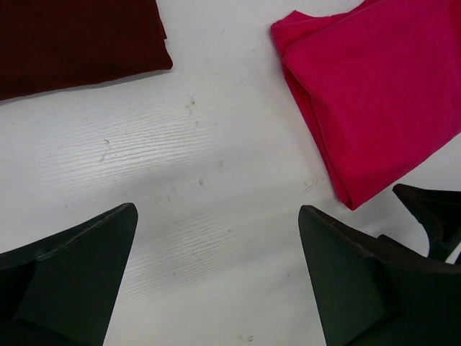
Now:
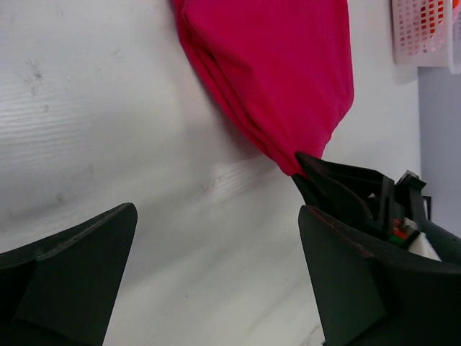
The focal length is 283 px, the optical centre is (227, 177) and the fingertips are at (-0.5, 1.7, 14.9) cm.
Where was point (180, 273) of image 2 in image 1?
[280, 265]
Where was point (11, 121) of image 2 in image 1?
[177, 132]
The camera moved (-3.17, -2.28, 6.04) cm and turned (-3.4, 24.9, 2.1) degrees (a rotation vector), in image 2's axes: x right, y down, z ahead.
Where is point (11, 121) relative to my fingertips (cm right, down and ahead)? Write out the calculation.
Match in image 1: (177, 132)
Lens distortion: small, but the shift is too small to rely on once the turn is undone
Depth ≈ 18.1 cm
Right of the camera ≈ -14.0 cm
Down from the camera ≈ -3.7 cm
From the fingertips = (right, down, depth) - fingertips = (-14.0, -3.7, 18.1) - (-0.5, 1.7, 14.9) = (-13.5, -5.4, 3.2) cm
Would closing now pinch that exact spot? no
